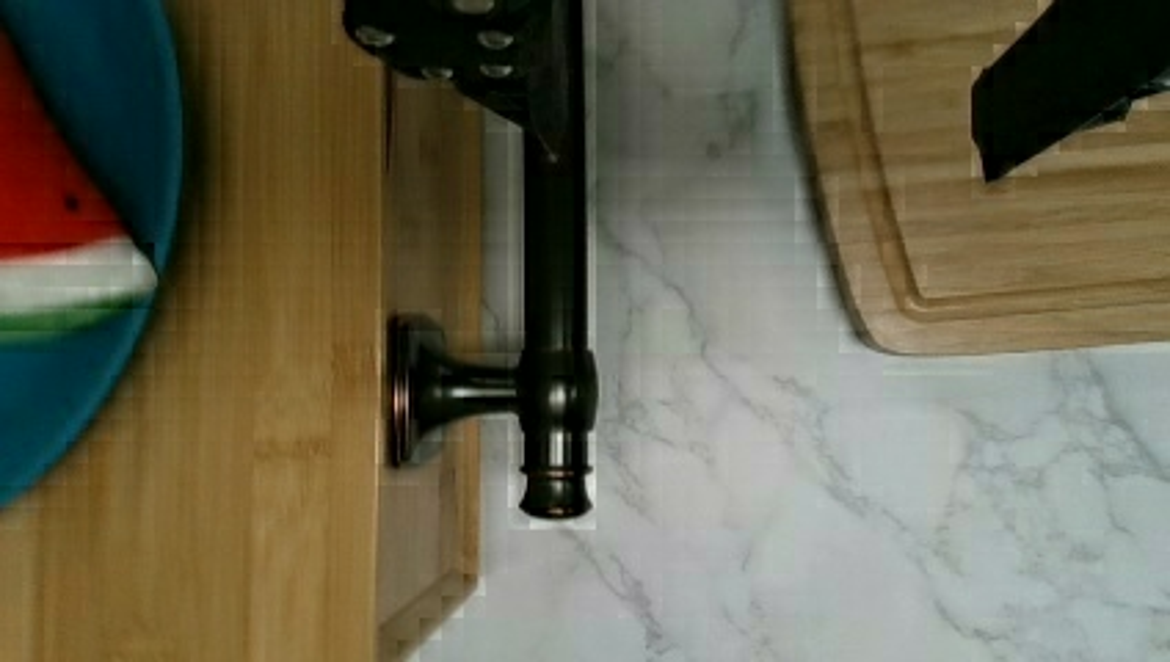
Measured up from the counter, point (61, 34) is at 14.5 cm.
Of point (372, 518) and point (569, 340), point (569, 340) is lower.
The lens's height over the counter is 36.8 cm.
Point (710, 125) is 0.0 cm above the counter.
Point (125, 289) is 16.4 cm above the counter.
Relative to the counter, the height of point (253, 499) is 13.2 cm.
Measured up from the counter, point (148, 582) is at 13.3 cm.
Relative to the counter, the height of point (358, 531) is 13.2 cm.
